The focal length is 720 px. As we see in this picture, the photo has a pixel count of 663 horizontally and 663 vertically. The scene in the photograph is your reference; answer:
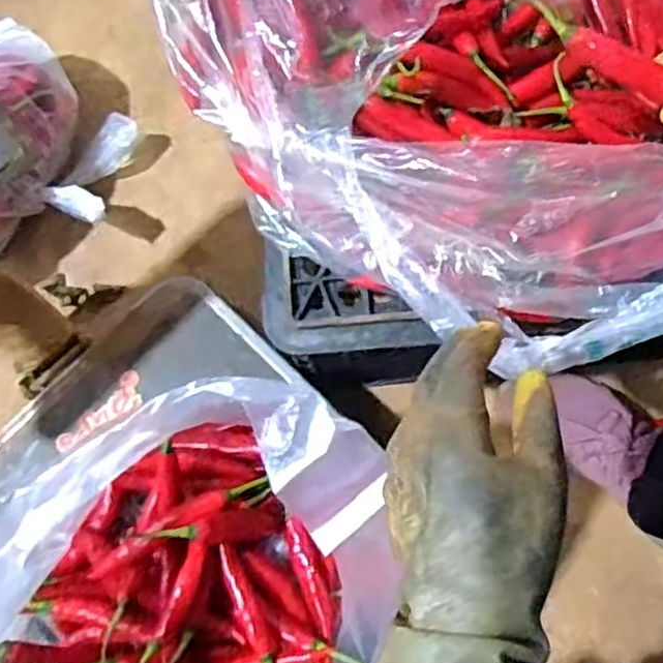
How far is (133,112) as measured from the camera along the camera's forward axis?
800 millimetres

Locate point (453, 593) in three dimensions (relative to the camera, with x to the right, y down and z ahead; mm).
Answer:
(45, 93, 267)

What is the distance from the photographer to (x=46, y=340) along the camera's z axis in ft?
2.38

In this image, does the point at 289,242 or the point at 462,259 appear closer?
the point at 462,259

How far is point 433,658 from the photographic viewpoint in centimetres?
25.7

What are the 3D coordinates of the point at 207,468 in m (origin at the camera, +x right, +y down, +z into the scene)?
(-0.094, 0.106, 0.607)

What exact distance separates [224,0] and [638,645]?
649mm

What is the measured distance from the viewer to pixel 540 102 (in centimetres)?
51.0

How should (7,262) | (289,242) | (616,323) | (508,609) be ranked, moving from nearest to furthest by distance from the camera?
(508,609) < (616,323) < (289,242) < (7,262)

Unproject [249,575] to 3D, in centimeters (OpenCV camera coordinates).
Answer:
(-5.7, 18.0, 57.5)

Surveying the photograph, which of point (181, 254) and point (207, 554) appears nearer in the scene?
point (207, 554)

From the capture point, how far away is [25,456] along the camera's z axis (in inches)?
25.16

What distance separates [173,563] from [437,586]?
332 mm

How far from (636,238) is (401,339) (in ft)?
0.58

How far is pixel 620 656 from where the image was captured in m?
0.67

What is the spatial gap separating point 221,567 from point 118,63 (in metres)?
0.58

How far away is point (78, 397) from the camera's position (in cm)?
66.7

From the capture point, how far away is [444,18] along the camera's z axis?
1.621 feet

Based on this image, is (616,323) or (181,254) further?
(181,254)

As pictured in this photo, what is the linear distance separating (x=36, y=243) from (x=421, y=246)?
0.45 meters

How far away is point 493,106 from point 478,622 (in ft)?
1.22

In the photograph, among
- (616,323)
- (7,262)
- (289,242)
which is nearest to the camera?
(616,323)

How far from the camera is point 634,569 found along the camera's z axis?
686mm
